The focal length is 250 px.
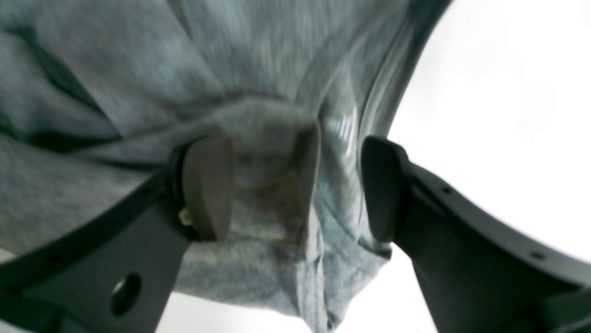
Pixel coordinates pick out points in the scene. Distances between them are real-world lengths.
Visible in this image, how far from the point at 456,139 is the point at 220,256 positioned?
0.174 m

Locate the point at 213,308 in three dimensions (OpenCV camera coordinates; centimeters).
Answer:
(-5.1, 8.7, 15.5)

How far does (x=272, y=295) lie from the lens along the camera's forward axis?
0.151 m

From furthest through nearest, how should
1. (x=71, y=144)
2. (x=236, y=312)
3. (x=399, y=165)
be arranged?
1. (x=236, y=312)
2. (x=71, y=144)
3. (x=399, y=165)

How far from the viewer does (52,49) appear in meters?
0.106

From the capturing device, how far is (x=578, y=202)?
0.717 feet

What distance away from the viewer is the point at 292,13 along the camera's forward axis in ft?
0.448

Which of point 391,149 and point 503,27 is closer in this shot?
point 391,149

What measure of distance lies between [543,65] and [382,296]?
0.663ft

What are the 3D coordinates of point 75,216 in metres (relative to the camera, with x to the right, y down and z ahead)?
(-0.103, 0.023, 0.117)

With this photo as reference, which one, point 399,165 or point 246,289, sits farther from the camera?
point 246,289

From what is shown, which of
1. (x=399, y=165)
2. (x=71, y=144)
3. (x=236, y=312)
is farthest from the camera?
(x=236, y=312)

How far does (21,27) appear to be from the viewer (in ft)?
0.342

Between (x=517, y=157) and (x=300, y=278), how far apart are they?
0.187 m

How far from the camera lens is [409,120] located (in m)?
0.167

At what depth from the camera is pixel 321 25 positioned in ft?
0.457

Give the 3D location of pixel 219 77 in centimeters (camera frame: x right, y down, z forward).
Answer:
(-3.8, -4.4, 12.4)

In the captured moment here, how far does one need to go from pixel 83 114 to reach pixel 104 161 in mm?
22

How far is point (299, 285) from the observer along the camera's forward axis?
0.486 ft

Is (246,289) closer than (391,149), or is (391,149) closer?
(391,149)

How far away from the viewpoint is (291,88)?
0.142 meters

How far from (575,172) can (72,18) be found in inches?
13.78

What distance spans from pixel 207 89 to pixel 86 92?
0.051 m
